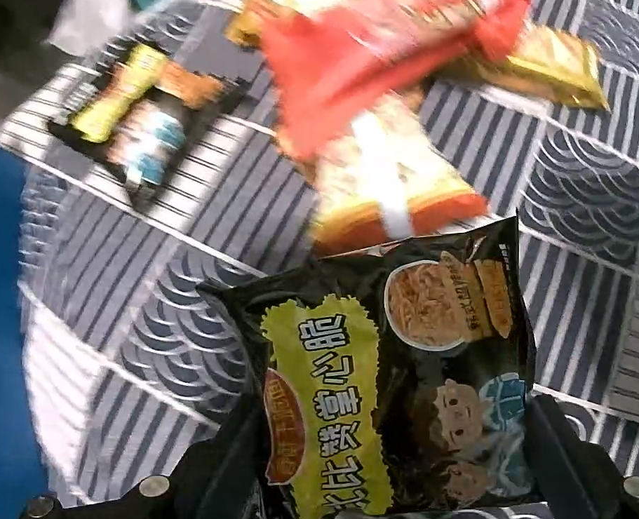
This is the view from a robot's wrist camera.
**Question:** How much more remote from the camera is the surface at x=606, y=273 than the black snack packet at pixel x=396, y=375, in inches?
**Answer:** 2.9

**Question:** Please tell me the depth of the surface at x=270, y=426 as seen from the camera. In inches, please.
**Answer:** 4.2

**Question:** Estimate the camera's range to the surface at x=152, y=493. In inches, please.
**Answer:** 2.9

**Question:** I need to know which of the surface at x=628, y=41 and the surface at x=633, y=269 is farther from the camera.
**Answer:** surface at x=628, y=41

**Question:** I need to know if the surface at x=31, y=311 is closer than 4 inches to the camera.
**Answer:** No

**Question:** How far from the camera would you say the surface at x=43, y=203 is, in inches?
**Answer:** 9.1

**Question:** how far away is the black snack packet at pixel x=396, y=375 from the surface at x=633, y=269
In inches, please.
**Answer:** 6.2

